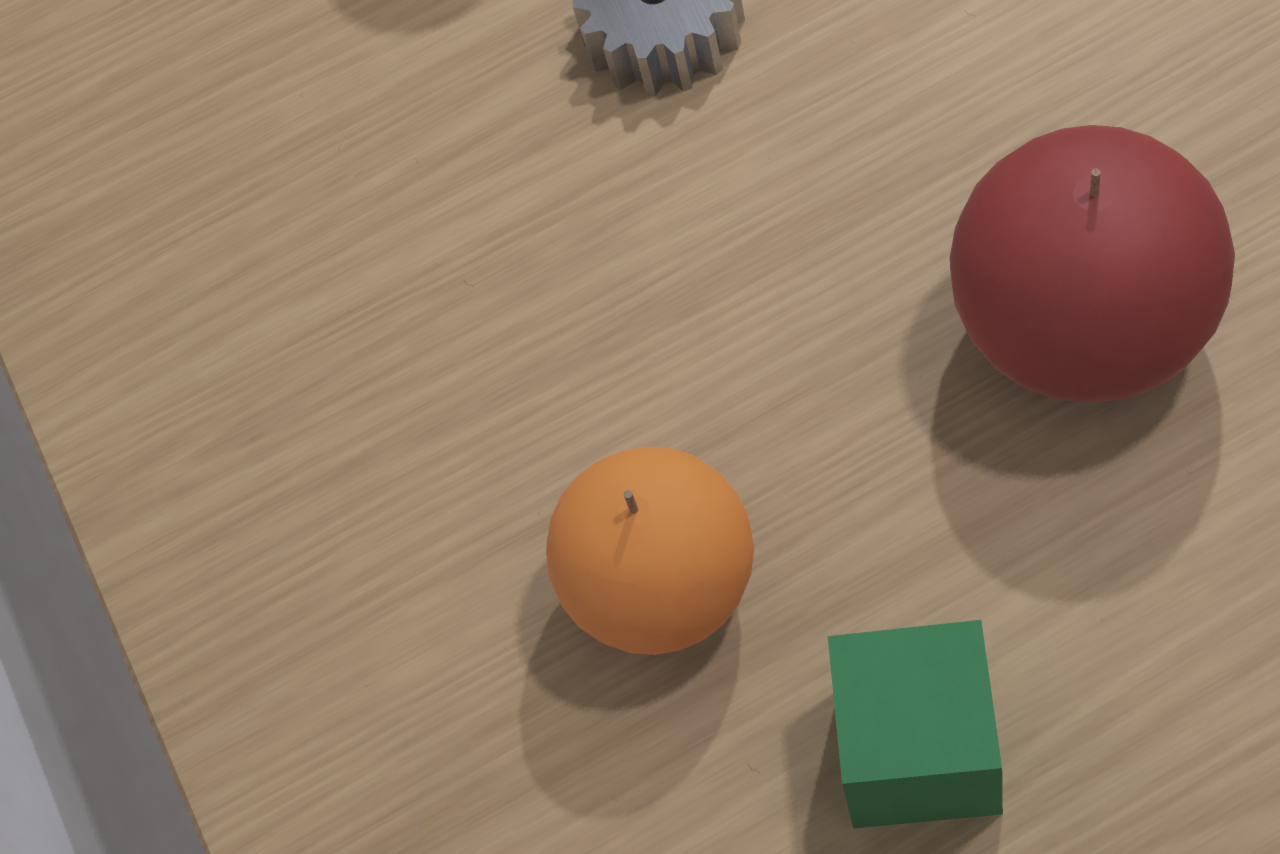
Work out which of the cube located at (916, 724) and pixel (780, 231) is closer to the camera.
the cube located at (916, 724)
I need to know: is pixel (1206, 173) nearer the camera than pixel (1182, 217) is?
nope
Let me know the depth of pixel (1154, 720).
55.6 cm
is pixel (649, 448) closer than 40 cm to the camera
nope
